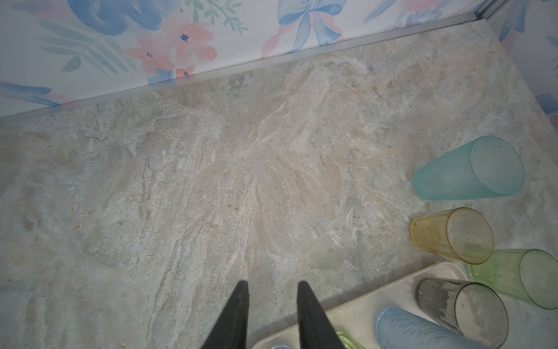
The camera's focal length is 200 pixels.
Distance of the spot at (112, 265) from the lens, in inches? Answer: 11.8 inches.
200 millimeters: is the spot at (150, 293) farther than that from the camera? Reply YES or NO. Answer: YES
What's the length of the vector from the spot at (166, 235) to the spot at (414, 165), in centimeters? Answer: ~46.9 centimeters
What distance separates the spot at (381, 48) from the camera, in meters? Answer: The spot at (381, 48) sits about 0.447 meters away.
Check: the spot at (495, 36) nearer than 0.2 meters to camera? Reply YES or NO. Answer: NO
